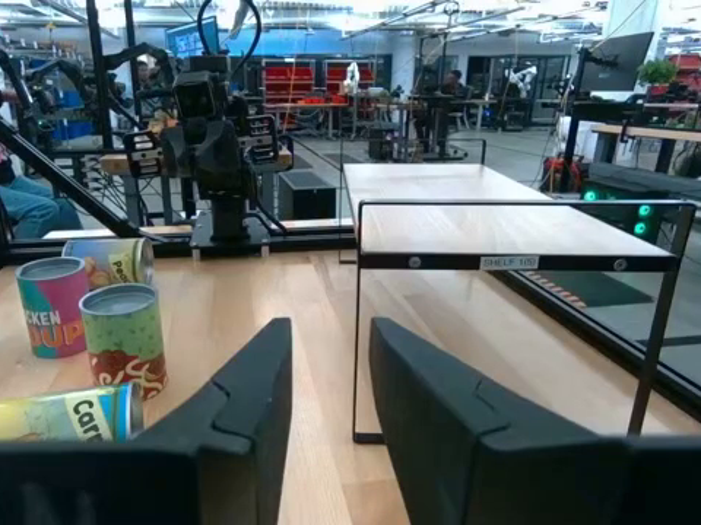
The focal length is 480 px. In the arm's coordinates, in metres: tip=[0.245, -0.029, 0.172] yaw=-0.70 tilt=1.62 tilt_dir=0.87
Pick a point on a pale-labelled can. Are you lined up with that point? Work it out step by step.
Pale-labelled can: pixel (95, 414)
Where the gripper would land if lowered vertically: below the picture
Offset right in the picture ≈ -0.132 m
Offset up in the picture ≈ 0.145 m
Picture right, in the arm's axes = (cos(yaw), sin(yaw)) = (cos(-0.70), sin(-0.70)) = (0.765, -0.644)
Picture up, in the arm's axes = (-sin(yaw), cos(yaw)) = (0.644, 0.765)
Move = offset right × picture right + offset up × picture up = -0.132 × (0.765, -0.644) + 0.145 × (0.644, 0.765) = (-0.008, 0.196) m
New position = tip + move = (0.245, -0.029) + (-0.008, 0.196) = (0.237, 0.167) m
Distance to move = √((-0.008)² + 0.196²) = 0.196 m
Lined up (within 0.02 m)? 0.196 ≥ 0.02, so no
